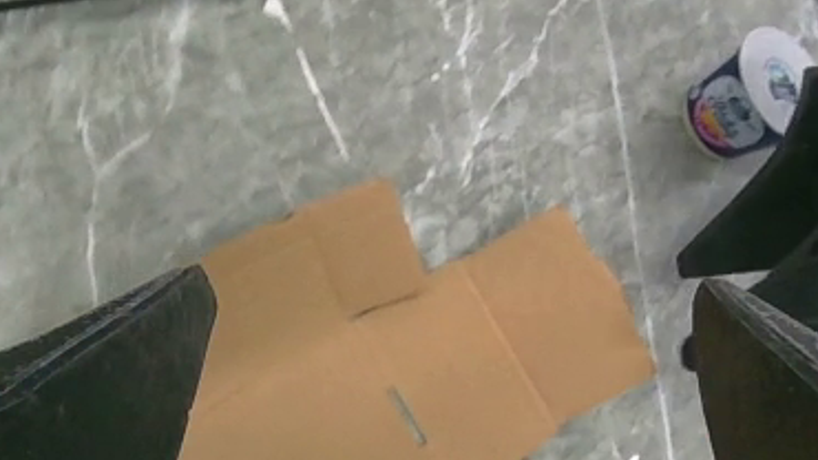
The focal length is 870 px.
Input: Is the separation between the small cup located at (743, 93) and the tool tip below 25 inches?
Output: Yes
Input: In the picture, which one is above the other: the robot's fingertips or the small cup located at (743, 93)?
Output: The small cup located at (743, 93)
